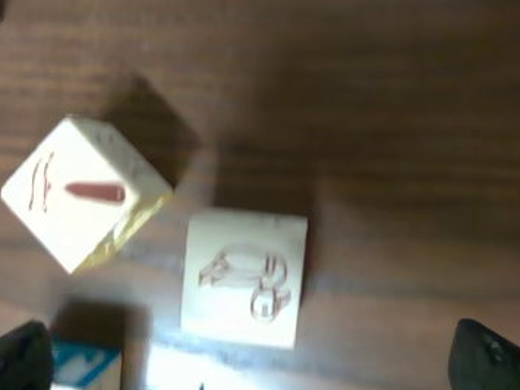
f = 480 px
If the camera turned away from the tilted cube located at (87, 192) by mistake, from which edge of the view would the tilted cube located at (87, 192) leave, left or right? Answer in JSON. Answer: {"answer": "left"}
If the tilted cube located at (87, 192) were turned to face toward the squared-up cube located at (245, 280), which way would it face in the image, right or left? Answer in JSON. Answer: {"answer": "right"}
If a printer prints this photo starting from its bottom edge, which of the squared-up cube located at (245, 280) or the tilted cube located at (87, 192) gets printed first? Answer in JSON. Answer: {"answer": "the squared-up cube"}
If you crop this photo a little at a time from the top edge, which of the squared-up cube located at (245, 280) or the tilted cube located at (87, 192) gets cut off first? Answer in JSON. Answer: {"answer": "the tilted cube"}
